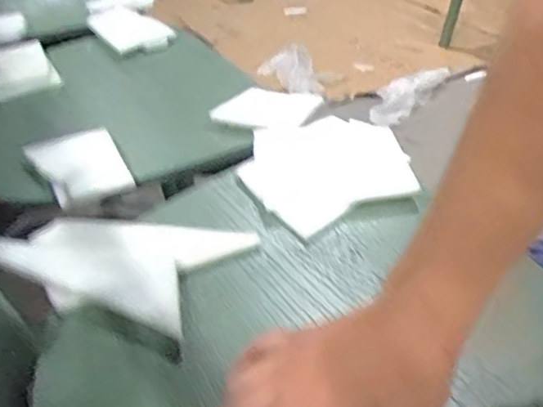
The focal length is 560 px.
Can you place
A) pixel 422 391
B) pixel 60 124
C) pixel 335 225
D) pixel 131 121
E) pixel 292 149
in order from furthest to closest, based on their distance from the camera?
1. pixel 131 121
2. pixel 60 124
3. pixel 292 149
4. pixel 335 225
5. pixel 422 391

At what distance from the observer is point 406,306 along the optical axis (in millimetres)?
303

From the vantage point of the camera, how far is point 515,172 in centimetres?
30.0

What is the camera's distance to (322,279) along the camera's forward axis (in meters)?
0.493

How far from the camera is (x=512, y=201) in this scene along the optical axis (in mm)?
300

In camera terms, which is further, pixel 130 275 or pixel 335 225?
pixel 335 225

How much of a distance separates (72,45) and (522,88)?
30.52 inches

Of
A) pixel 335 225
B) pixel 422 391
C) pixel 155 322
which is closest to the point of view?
pixel 422 391

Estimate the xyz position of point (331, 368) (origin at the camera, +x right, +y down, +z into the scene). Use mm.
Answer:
(32, 88, 297)

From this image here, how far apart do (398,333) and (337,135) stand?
36.0cm

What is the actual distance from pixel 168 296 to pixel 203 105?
2.031 ft

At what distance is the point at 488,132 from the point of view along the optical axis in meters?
0.312

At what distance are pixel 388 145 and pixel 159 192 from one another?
0.251 m

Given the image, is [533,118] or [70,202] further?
[70,202]

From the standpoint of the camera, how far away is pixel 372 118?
1685 mm

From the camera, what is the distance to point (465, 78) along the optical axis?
1.818 m

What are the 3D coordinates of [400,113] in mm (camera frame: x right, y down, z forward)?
(394, -276, 1708)

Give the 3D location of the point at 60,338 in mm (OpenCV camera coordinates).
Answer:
(-169, 108, 442)

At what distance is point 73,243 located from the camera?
0.500m

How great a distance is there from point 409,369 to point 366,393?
0.026m

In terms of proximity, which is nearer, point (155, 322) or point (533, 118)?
point (533, 118)

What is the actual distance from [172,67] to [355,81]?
3.756ft

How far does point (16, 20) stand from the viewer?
102.0 cm
